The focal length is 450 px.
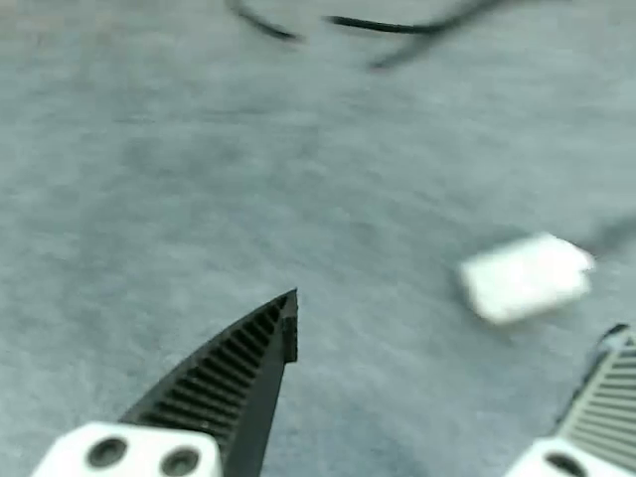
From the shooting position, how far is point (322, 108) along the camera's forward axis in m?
0.260

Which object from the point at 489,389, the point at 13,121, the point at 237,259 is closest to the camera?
the point at 489,389

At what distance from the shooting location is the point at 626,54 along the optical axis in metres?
0.229

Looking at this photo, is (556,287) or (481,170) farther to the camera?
(481,170)

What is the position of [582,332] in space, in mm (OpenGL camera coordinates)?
(135, -47, -229)

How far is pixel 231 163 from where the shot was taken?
0.269 metres

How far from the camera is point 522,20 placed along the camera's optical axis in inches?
9.46

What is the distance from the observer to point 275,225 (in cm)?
26.1

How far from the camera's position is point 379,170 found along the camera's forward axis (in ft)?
0.821

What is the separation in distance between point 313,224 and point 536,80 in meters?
0.140

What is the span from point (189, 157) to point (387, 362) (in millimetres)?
168

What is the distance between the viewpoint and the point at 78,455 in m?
0.070

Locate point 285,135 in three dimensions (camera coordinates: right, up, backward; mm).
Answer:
(-19, 61, -263)

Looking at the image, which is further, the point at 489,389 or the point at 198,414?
the point at 489,389

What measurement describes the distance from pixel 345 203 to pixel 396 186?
1.16 inches

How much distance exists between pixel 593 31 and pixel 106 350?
0.329m

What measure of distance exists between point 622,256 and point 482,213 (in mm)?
71

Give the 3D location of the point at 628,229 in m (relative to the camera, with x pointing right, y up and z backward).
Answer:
(0.156, 0.005, -0.226)

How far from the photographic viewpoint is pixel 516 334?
0.234 meters

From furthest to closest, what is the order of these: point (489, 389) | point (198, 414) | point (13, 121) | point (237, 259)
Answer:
point (13, 121), point (237, 259), point (489, 389), point (198, 414)

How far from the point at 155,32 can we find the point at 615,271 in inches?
11.74

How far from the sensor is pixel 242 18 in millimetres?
273

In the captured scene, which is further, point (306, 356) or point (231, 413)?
point (306, 356)
